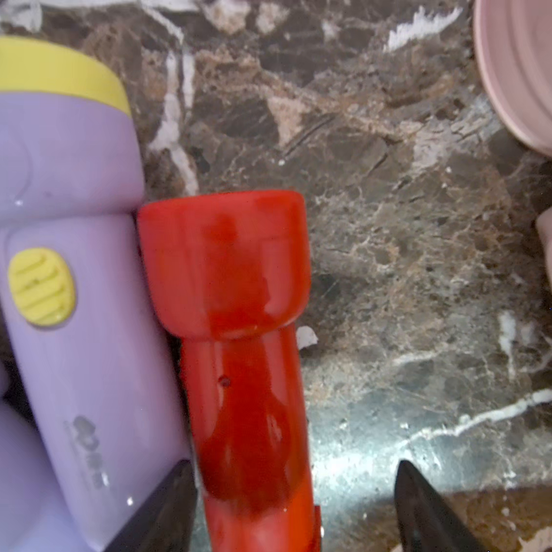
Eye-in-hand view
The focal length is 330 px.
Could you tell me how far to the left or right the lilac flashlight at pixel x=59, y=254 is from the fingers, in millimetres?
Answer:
54 to the left
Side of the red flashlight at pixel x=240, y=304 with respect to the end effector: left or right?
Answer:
left
